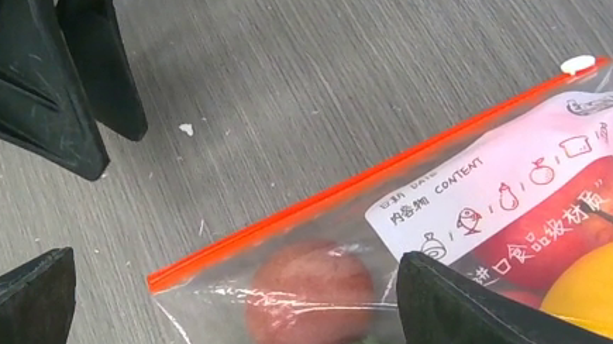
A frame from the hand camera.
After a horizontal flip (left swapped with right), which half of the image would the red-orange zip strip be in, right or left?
right

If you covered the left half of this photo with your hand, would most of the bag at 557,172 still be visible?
yes

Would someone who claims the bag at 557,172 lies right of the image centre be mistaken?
no

